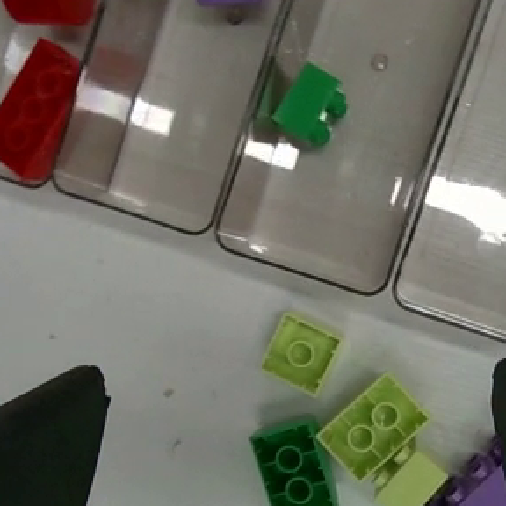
(1) Which side should I shove the legos from, left or right, so it slides out of the frame across the more distant side edge?
a: left
b: right
Solution: b
(2) If this photo were printed mirror-reversed across a two-page spread, which page would the legos be on, right or left?
a: left
b: right
Solution: a
